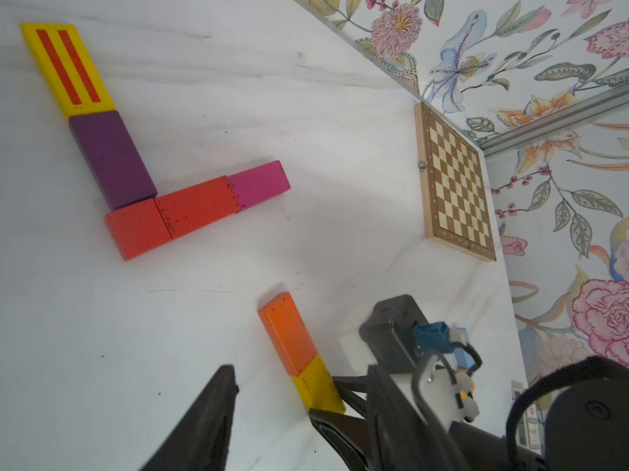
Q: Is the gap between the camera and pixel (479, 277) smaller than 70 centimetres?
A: yep
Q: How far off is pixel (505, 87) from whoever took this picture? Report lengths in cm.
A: It's 60.0 centimetres away.
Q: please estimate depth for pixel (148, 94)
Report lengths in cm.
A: Looks like 20.9 centimetres.
